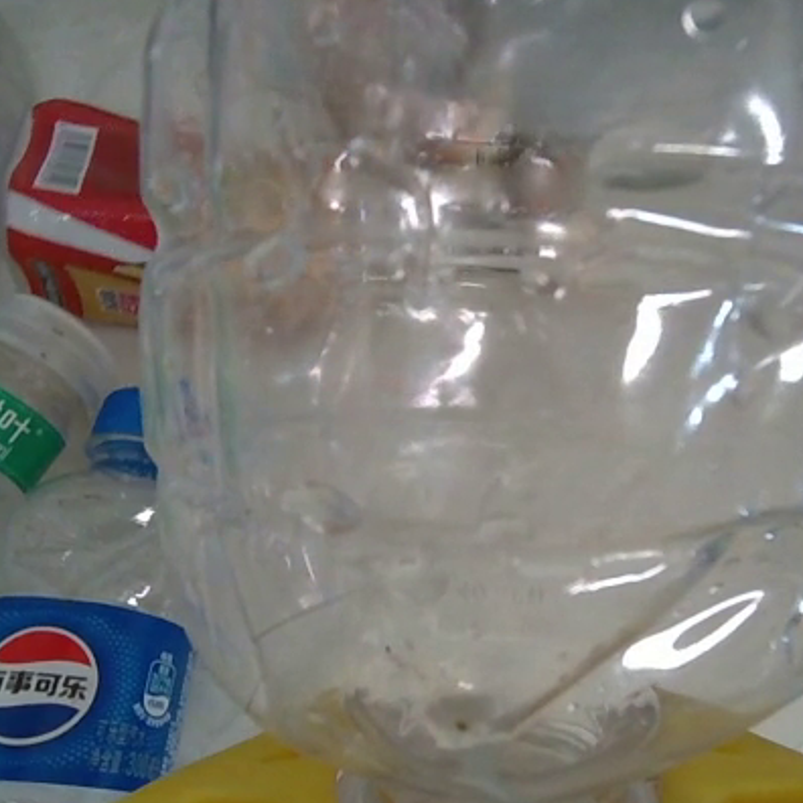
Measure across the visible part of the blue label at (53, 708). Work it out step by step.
Actual span ≈ 4.0 cm
Edges: (49, 781), (60, 601)
Span in pixels = sqrt((60 - 49)^2 + (781 - 601)^2) = 180 px
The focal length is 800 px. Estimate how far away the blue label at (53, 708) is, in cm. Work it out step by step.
Distance from the camera = focal length * actual span / span in pixels = 800 * 4.0 / 180 = 17.8 cm
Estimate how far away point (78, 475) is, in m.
0.222
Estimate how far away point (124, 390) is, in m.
0.234
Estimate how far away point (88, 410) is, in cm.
22.9
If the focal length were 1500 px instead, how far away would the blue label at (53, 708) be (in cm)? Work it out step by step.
Distance from the camera = focal length * actual span / span in pixels = 1500 * 4.0 / 180 = 33.3 cm
